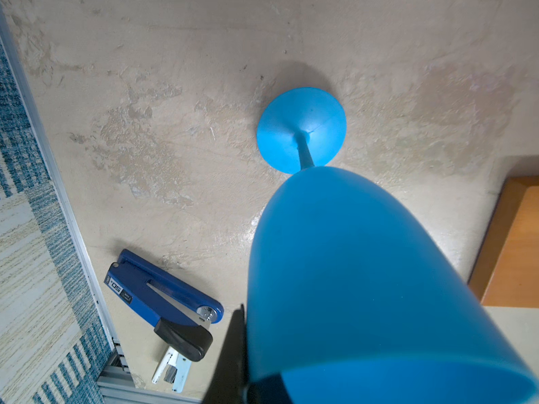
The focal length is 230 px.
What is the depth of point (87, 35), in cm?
20.2
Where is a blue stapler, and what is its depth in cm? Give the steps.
Position in the image: (155, 294)
Opposite edges: (107, 274), (210, 334)
Apparent size = sqrt((210 - 107)^2 + (334 - 274)^2) = 119 px
True size: about 13.8 cm
Depth = focal length * true size / apparent size = 230 * 13.8 / 119 = 26.7 cm
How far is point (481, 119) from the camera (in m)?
0.184
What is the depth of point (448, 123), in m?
0.189
